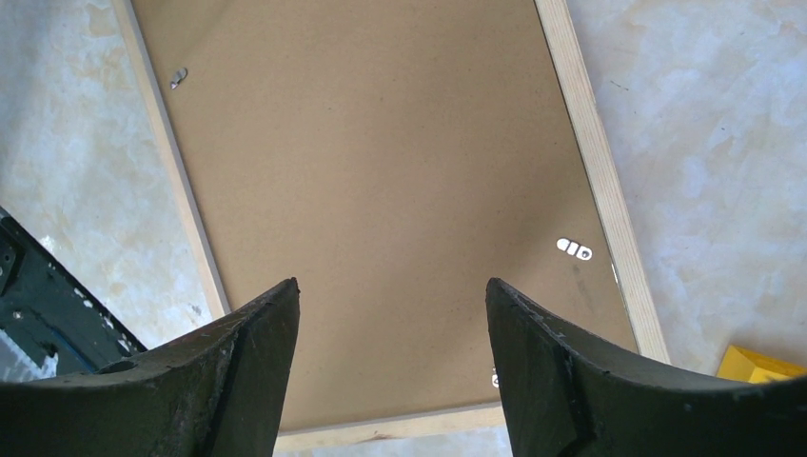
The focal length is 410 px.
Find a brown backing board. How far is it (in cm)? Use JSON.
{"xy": [368, 113], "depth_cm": 30.6}
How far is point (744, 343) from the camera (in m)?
0.259
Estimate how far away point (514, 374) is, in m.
0.113
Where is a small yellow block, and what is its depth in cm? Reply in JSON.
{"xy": [749, 367], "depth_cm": 23.7}
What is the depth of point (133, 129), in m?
0.384
